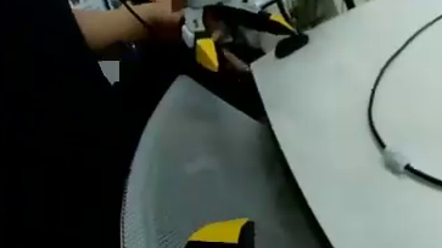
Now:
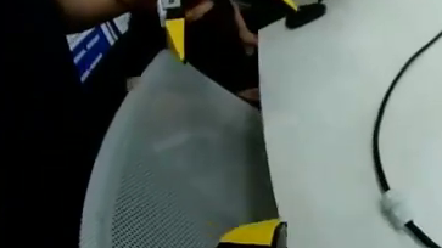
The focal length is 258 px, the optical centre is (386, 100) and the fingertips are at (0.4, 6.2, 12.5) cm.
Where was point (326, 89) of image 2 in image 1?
[322, 96]
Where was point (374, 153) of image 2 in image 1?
[371, 130]
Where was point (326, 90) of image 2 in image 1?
[322, 96]
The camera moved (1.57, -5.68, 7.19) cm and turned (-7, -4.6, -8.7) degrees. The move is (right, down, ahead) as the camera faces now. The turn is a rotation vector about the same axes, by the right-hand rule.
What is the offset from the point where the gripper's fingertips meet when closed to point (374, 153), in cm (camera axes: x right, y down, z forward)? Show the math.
Match in image 1: (371, 130)
Lens distortion: small
Without the rotation = (371, 130) rotated by (7, 4.6, 8.7) degrees = (390, 97)
Disparity in y = 97 - 153 = -56 px
Pixels from centre = 97 - 100 = -3 px
Depth = (focal length * move down - pixels from centre * move ahead) / disparity = (258 * (-5.68) - (-3) * 7.19) / (-56) = (-1465.44 - (-21.57)) / (-56) = -1443.87 / (-56) = 25.8 cm
Right of the camera = (x - centre x) * depth / focal length = (374 - 386) * 25.8 / 258 = -1.2 cm
Down from the camera = (y - centre y) * depth / focal length = (153 - 100) * 25.8 / 258 = 5.3 cm
Offset = (right, down, depth) - fingertips = (-1.2, 5.3, 25.8) - (0.4, 6.2, 12.5) = (-1.6, -0.9, 13.3) cm
Is that point where the fingertips would close? no
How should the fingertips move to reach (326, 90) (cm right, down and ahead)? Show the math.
Match in image 1: (322, 96)
Lens distortion: small
Without the rotation = (322, 96) rotated by (7, 4.6, 8.7) degrees = (347, 57)
Disparity in y = 57 - 90 = -33 px
Pixels from centre = 57 - 100 = -43 px
Depth = (focal length * move down - pixels from centre * move ahead) / disparity = (258 * (-5.68) - (-43) * 7.19) / (-33) = (-1465.44 - (-309.17)) / (-33) = -1156.27 / (-33) = 35.0 cm
Right of the camera = (x - centre x) * depth / focal length = (326 - 386) * 35.0 / 258 = -8.1 cm
Down from the camera = (y - centre y) * depth / focal length = (90 - 100) * 35.0 / 258 = -1.4 cm
Offset = (right, down, depth) - fingertips = (-8.1, -1.4, 35.0) - (0.4, 6.2, 12.5) = (-8.5, -7.6, 22.5) cm
Is that point where the fingertips would close? no
